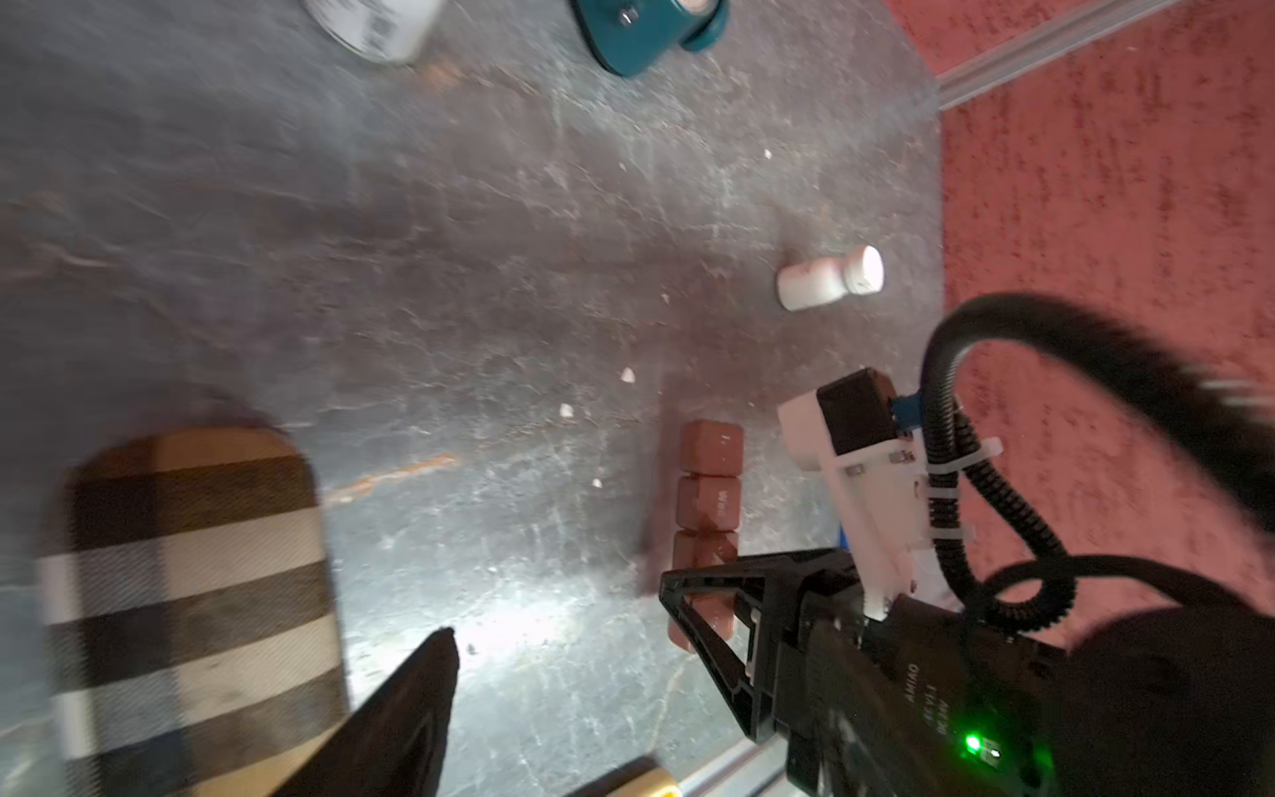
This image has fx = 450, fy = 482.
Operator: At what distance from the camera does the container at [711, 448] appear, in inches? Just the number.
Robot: 9.9
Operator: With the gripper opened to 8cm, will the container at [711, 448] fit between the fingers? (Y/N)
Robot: Y
